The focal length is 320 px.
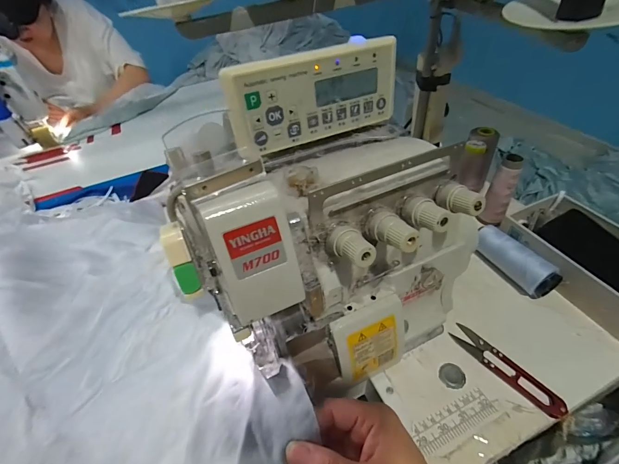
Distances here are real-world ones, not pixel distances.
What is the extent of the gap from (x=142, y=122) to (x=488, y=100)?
2.00 m

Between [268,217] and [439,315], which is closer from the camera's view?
[268,217]

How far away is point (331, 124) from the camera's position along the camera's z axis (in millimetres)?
284

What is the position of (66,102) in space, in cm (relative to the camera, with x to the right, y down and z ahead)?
(-77.7, -41.6, 102.6)

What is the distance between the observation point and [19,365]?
0.33 metres

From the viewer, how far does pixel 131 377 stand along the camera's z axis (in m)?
0.26

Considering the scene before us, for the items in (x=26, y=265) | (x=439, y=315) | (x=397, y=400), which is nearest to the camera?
(x=397, y=400)

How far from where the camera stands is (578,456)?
595 mm

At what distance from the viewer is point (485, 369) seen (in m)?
0.34

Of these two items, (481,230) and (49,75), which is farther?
(49,75)

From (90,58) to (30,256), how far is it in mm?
941

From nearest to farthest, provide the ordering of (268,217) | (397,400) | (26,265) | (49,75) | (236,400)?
(268,217)
(236,400)
(397,400)
(26,265)
(49,75)

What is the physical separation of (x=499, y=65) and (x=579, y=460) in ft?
6.53

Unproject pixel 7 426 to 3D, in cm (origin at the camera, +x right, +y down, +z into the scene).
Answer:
(-28.2, 18.1, 29.9)

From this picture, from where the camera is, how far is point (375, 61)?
271 mm

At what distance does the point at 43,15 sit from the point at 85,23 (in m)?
0.12

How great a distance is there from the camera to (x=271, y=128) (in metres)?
0.26

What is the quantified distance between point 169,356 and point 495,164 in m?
2.40

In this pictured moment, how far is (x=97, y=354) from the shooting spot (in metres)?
0.29

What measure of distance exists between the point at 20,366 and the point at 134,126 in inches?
31.43

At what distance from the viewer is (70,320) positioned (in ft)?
1.22

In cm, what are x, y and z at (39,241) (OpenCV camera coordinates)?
(-40.9, 1.4, 48.5)

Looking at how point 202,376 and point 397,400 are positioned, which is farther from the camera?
point 397,400
